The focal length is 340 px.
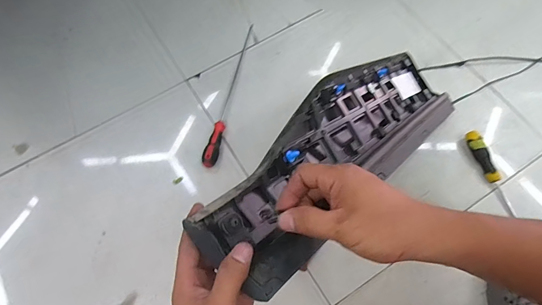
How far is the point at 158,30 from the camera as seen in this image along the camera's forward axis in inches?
36.60

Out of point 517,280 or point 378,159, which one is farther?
point 378,159

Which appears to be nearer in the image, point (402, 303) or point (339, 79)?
point (339, 79)

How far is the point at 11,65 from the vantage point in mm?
877

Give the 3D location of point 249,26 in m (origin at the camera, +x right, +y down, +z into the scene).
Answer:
(-0.059, -0.339, 0.921)

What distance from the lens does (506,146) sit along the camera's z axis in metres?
0.768

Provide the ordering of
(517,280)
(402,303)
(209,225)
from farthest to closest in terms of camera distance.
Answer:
(402,303), (209,225), (517,280)

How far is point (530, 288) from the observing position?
0.244m

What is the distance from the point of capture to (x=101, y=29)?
0.927 metres

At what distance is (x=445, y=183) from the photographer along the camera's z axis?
73.0cm

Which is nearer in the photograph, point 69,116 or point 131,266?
point 131,266

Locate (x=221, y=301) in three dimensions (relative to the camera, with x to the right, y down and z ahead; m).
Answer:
(-0.038, 0.115, 0.263)

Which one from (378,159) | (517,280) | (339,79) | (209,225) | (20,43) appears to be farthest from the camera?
(20,43)

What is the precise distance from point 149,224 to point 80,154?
0.758ft

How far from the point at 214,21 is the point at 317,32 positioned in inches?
11.49

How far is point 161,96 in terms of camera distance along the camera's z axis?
851mm

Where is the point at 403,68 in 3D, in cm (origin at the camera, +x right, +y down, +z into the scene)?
(29.8, -18.8, 76.5)

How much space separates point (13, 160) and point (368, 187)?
83.0 centimetres

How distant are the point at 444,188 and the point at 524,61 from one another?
0.413 meters

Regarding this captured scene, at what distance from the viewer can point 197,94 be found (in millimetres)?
826

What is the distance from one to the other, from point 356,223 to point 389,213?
25 millimetres

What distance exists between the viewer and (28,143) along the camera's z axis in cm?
79.1

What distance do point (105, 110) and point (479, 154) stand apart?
0.875m
